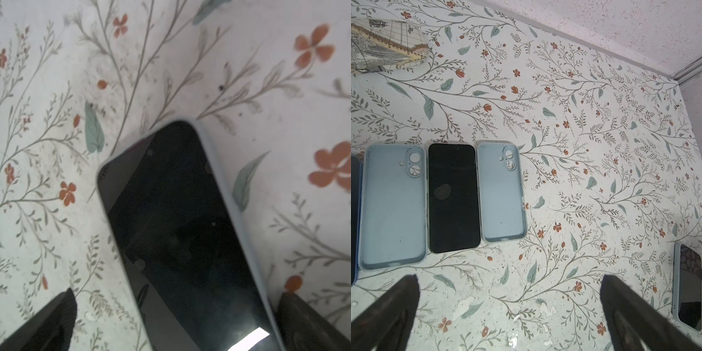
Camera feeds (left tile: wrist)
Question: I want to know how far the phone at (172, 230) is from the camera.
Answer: 112 mm.

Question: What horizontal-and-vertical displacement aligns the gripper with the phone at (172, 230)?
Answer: Left by 2 mm, up by 17 mm.

